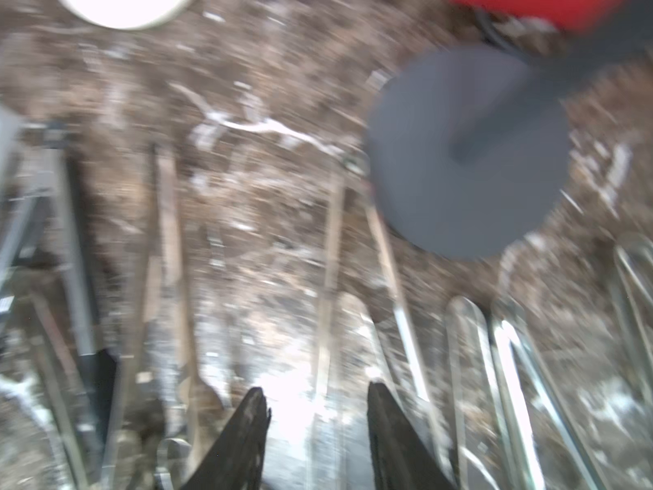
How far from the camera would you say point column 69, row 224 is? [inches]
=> 7.5
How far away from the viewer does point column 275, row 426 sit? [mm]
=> 199
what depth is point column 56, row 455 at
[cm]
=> 20.7
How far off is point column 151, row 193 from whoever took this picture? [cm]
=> 20.7
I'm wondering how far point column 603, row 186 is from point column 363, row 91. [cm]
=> 17.6
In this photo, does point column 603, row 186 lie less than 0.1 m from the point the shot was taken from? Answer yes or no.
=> no
